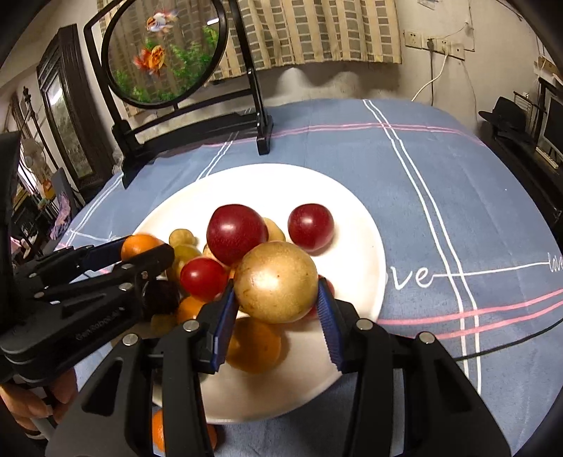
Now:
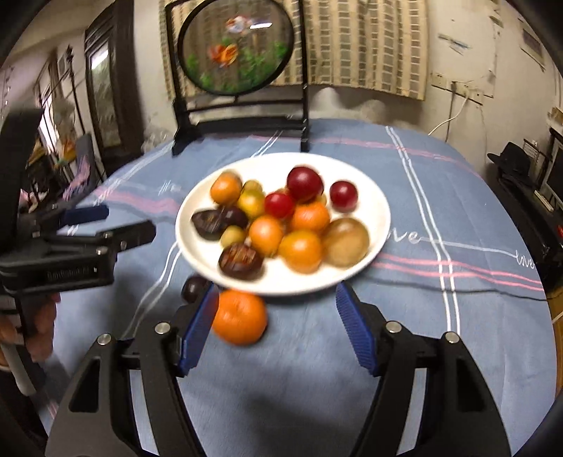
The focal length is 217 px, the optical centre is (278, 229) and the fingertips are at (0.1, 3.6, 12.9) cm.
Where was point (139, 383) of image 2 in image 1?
out of view
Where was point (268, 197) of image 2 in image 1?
[187, 268]
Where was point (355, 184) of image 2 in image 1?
[325, 206]
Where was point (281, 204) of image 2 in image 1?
[201, 279]
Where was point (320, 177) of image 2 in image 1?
[259, 219]
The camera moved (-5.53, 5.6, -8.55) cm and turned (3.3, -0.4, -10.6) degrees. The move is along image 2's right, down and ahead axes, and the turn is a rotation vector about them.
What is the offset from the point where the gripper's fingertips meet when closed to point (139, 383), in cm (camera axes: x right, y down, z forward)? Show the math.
Same point in image 1: out of view, so can't triangulate
Depth by eye ≈ 12.5 cm
Right of the camera ≈ -12.4 cm
Down from the camera ≈ 13.7 cm
From the fingertips = (right, down, depth) - fingertips = (-12.4, 13.7, 12.5) - (0.1, 3.6, 12.9) = (-12.5, 10.1, -0.4) cm
If I closed now, would that point be between the fingertips? no
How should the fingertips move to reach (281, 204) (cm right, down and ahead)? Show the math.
Same point in image 1: (201, 279)
Lens distortion: small
Corrected for the turn = (201, 279) rotated by (-3.3, 0.4, 10.6) degrees = (193, 277)
Shift in x = 193 - 281 = -88 px
Pixels from centre = 193 - 278 = -85 px
Depth = (focal length × move right - pixels from centre × move ahead) / shift = (217 × (-5.53) - (-85) × (-8.55)) / (-88) = (-1200.01 - 726.75) / (-88) = -1926.76 / (-88) = 21.9 cm
Right of the camera = (x - centre x) × depth / focal length = (281 - 278) × 21.9 / 217 = 0.3 cm
Down from the camera = (y - centre y) × depth / focal length = (204 - 229) × 21.9 / 217 = -2.5 cm
From the fingertips = (right, down, depth) - fingertips = (0.3, -2.5, 21.9) - (0.1, 3.6, 12.9) = (0.2, -6.1, 9.0) cm
If I closed now, would that point be between the fingertips? no
